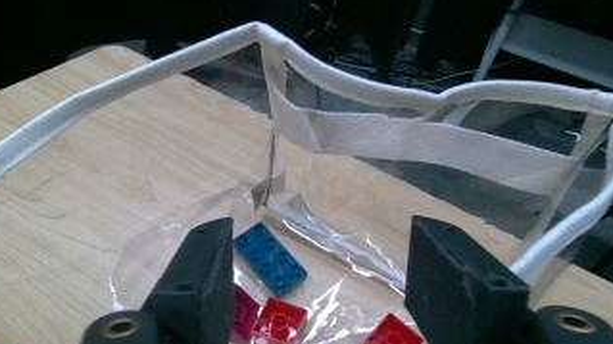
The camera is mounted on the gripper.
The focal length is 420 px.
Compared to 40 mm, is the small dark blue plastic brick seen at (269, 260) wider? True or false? False
